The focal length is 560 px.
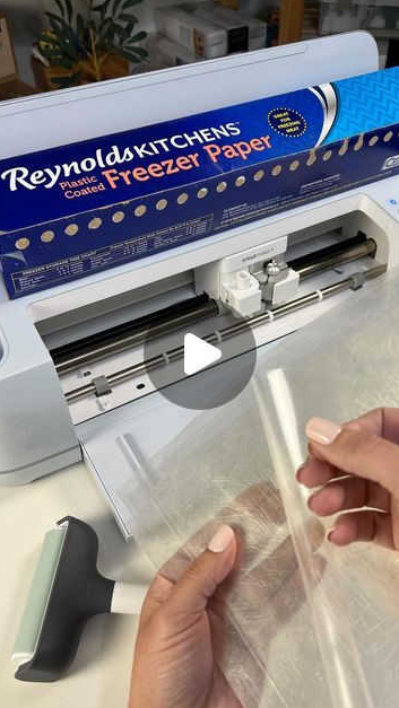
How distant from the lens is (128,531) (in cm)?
57

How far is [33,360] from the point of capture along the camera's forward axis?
1.72ft

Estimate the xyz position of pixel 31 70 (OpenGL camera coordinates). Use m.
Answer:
(-0.40, 0.67, -1.31)

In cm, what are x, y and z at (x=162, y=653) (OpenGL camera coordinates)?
(-3, -25, -46)

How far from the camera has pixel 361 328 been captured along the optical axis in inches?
24.5

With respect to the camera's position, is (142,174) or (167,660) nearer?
(167,660)

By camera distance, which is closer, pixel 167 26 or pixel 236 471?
pixel 236 471

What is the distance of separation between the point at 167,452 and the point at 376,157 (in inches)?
18.3

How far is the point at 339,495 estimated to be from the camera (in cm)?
49

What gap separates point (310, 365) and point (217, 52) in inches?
36.3

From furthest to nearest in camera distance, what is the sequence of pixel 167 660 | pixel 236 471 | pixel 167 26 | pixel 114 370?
pixel 167 26, pixel 114 370, pixel 236 471, pixel 167 660

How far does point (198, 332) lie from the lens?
72 centimetres

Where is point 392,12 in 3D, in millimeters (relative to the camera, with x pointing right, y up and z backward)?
(421, 744, -1213)

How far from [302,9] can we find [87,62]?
1.54 ft

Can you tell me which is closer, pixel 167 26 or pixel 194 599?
pixel 194 599

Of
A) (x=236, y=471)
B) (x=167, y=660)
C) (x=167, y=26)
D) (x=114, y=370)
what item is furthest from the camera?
(x=167, y=26)

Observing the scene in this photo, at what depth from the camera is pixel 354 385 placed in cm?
59

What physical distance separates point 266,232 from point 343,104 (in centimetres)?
19

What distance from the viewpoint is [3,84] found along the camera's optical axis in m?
1.17

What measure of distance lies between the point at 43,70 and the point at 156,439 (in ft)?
3.21

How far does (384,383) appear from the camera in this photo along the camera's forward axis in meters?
0.59

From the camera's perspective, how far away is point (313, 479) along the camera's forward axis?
48cm

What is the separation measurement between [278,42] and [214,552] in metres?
1.20
